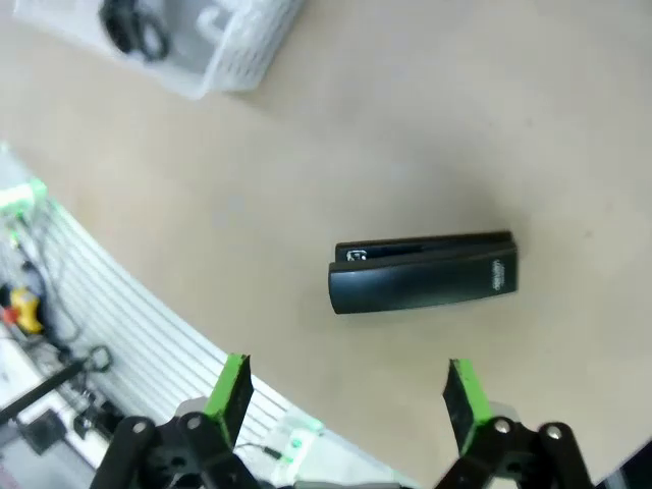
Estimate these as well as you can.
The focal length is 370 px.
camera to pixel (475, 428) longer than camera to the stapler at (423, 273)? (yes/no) No
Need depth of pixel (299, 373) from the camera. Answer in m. The camera is 0.300 meters from pixel (299, 373).
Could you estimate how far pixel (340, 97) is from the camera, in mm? Estimated at 225 millimeters.
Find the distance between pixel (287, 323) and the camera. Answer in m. Pixel (287, 323) sits about 0.288 meters away.
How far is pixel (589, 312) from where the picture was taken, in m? Depth: 0.212 meters.
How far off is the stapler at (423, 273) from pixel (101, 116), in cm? ~31.7 centimeters
